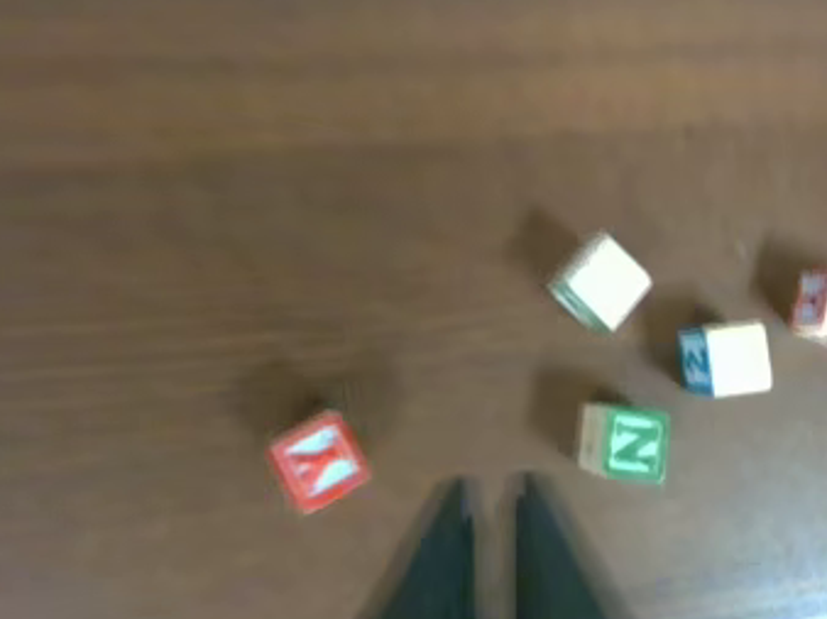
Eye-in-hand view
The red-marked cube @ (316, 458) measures 3.2 centimetres across.
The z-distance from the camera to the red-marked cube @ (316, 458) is 32.0 centimetres.
